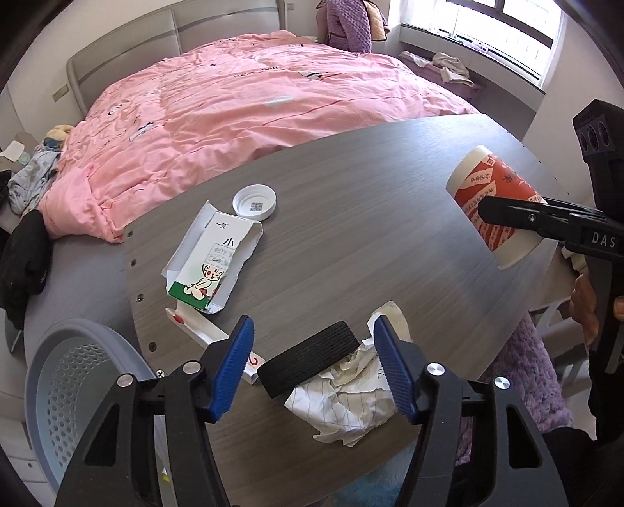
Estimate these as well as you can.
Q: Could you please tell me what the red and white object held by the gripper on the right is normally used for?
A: Holding drinks
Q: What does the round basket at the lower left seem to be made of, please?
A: Plastic
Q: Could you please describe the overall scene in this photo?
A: A gripper with blue-tipped fingers is reaching over a grey tabletop that holds a few small items, including an opened box and some crumpled paper. On the right, another handheld gripper is holding a red and white paper cup. Behind the table there is a bed with pink bedding, next to a bright window.
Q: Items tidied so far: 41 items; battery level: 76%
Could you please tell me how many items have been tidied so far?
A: So far, 41 items have been tidied.
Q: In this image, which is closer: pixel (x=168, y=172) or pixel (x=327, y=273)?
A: pixel (x=327, y=273)
